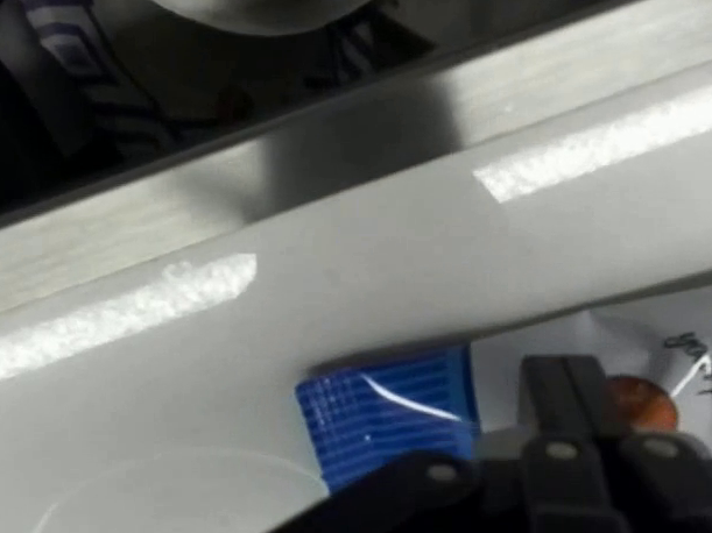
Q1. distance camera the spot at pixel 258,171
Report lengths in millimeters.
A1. 177 mm

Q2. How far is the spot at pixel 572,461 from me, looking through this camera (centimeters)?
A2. 12.1 cm

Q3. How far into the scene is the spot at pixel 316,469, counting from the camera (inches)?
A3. 7.6 in

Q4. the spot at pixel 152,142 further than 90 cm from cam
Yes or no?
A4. No

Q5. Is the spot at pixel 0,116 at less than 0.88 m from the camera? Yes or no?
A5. Yes

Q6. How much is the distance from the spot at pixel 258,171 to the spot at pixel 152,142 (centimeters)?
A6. 22.1 cm

